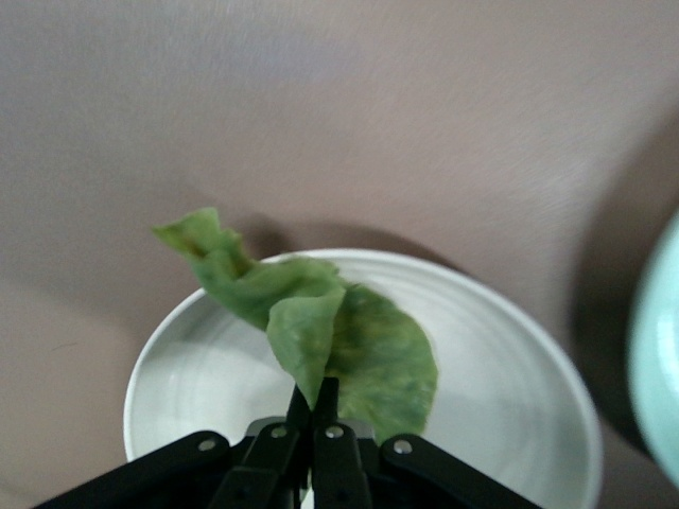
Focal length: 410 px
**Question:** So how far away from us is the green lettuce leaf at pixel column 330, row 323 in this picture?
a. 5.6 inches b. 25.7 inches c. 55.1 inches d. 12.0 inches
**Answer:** a

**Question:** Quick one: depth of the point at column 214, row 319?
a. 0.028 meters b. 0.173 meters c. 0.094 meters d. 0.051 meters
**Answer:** b

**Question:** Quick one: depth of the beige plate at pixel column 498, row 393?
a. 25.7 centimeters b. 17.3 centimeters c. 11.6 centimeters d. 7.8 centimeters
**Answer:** b

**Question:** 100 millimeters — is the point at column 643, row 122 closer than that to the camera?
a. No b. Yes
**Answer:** a

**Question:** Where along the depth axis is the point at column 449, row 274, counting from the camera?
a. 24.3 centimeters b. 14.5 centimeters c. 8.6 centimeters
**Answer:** b

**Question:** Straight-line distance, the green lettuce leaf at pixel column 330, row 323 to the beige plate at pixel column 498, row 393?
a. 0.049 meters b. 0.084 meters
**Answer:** b

